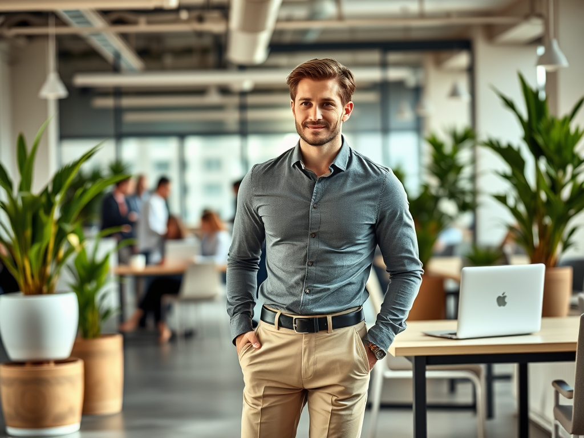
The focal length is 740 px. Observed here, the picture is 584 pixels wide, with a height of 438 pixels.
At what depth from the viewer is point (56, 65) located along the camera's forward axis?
11.9 meters

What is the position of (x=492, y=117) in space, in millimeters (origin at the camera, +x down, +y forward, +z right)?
(-1449, 10523, 2854)

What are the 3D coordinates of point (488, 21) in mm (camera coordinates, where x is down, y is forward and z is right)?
(-2433, 9102, 2419)

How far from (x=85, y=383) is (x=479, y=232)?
280 inches

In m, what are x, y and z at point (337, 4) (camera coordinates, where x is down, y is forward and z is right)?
(-2.56, 8.84, 0.55)

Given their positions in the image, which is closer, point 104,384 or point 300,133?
point 300,133

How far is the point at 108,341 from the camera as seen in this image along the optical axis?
471 centimetres

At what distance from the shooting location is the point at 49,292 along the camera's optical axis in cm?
439

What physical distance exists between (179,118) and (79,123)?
5.35 feet

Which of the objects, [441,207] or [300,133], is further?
[441,207]

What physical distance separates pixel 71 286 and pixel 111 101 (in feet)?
26.2

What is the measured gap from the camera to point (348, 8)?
1021cm

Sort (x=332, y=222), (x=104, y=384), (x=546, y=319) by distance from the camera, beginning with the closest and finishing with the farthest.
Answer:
(x=332, y=222) → (x=546, y=319) → (x=104, y=384)

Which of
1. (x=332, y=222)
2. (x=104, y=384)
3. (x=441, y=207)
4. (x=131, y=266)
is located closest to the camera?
(x=332, y=222)

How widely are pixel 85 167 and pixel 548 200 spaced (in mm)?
9010

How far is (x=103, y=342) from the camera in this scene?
470cm

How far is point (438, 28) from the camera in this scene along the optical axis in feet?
38.4

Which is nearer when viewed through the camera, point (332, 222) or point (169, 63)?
point (332, 222)

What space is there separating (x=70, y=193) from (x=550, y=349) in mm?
9864

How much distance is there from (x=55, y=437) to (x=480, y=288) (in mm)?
2668

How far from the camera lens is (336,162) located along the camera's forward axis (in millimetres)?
2180

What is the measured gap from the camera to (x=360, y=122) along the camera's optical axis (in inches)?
484

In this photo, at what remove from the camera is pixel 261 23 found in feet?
21.3
